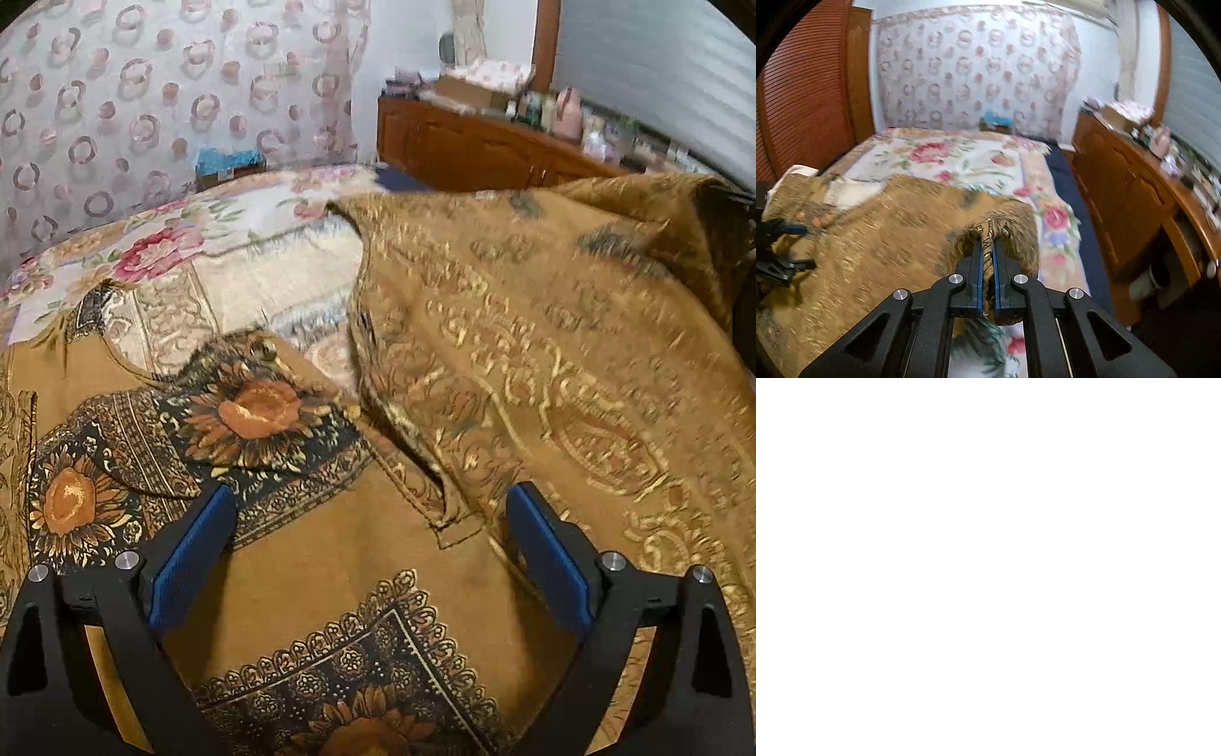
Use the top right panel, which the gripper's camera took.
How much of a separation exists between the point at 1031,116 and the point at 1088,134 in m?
0.611

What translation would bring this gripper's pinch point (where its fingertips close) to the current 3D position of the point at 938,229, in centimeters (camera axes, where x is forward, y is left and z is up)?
(7.5, 6.0, 0.0)

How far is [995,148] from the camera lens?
1.078 m

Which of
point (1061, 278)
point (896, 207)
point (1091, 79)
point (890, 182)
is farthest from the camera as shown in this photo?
point (1091, 79)

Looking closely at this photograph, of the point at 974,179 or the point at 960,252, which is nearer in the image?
the point at 960,252

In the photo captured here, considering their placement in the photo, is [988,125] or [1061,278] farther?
[988,125]

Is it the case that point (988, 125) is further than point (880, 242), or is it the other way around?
point (988, 125)

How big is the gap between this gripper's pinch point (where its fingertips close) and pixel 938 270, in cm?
6.9

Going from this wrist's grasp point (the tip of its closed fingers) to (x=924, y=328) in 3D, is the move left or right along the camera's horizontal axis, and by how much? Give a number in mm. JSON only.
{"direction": "left", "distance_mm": 22}

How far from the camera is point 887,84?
1.532 metres

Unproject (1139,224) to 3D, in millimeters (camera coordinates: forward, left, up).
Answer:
(781, -887, -155)

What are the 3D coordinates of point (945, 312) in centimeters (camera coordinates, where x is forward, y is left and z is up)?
(5.4, 1.6, -4.1)

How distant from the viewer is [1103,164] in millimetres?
1226

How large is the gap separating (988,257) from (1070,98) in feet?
6.540

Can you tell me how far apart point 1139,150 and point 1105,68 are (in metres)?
1.154

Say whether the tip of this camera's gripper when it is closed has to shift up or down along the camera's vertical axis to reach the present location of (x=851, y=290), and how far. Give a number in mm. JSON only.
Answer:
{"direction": "down", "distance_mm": 55}

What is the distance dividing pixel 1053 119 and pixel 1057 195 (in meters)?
1.312

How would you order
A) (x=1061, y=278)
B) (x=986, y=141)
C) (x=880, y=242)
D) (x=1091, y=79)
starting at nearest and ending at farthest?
(x=880, y=242) < (x=1061, y=278) < (x=986, y=141) < (x=1091, y=79)

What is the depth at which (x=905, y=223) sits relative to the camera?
205mm

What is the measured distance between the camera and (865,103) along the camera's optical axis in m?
1.475

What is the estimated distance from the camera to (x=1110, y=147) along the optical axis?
3.730 ft

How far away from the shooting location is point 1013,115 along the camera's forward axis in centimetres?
173.5

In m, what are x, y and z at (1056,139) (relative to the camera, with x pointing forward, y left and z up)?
(1.814, -0.741, 0.647)

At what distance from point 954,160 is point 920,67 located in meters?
1.381

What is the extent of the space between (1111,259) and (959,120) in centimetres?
190.6

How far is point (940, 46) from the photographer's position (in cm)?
130.2

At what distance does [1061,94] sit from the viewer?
1.512m
